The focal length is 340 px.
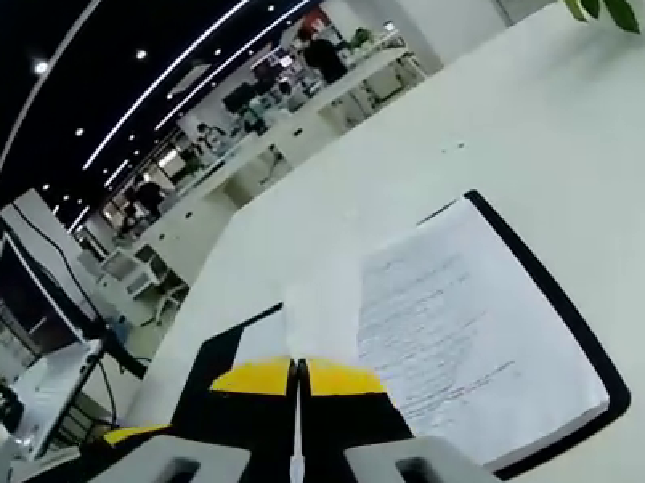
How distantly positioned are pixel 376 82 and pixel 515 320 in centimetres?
477.2

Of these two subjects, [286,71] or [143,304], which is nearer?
[143,304]

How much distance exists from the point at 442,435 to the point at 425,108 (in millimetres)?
746

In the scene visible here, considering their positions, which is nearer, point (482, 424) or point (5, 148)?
point (482, 424)

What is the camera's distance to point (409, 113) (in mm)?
803

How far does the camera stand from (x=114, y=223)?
4.973 m

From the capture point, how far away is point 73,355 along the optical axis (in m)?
0.465

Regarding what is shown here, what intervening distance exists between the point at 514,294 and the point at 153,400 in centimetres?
55.2

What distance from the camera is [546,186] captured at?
1.000ft

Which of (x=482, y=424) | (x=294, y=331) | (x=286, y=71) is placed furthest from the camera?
(x=286, y=71)

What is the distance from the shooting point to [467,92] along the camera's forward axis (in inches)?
25.97

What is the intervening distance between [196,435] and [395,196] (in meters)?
0.492

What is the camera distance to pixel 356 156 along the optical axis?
2.626 ft

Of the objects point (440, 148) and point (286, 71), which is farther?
point (286, 71)

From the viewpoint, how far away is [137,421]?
45.3cm

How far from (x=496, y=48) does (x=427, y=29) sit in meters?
1.818

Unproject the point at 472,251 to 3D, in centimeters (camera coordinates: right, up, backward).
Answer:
(14.5, -1.1, -30.5)

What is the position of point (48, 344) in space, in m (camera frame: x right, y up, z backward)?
(-0.574, -0.238, -0.527)

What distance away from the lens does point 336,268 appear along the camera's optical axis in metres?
0.469

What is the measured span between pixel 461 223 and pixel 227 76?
6043 mm

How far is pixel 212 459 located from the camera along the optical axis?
0.178ft

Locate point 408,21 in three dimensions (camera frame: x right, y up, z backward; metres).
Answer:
(0.737, 1.744, -2.259)

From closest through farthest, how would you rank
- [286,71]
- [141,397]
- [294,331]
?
[294,331] → [141,397] → [286,71]
